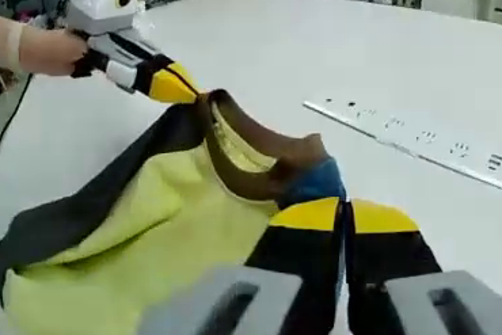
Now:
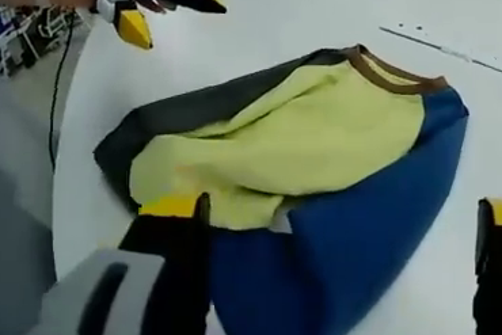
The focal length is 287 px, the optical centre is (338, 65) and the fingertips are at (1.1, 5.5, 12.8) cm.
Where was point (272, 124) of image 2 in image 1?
[138, 258]
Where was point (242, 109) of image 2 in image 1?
[90, 233]
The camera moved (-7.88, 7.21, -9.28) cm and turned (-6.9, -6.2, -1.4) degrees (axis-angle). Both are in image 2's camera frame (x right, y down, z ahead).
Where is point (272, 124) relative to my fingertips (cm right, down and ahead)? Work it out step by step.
In image 1: (138, 258)
Lens distortion: too large to triangulate
Estimated depth ≈ 28.9 cm
Right of the camera ≈ -6.9 cm
Down from the camera ≈ 6.2 cm
From the fingertips = (right, down, depth) − fingertips = (-6.9, 6.2, 28.9) − (1.1, 5.5, 12.8) = (-8.0, 0.7, 16.1) cm
Between the fingers? no
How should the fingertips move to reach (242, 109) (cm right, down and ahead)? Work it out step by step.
In image 1: (90, 233)
Lens distortion: too large to triangulate
Estimated depth ≈ 30.2 cm
Right of the camera ≈ -10.7 cm
Down from the camera ≈ 4.9 cm
From the fingertips = (right, down, depth) − fingertips = (-10.7, 4.9, 30.2) − (1.1, 5.5, 12.8) = (-11.8, -0.6, 17.4) cm
Between the fingers? no
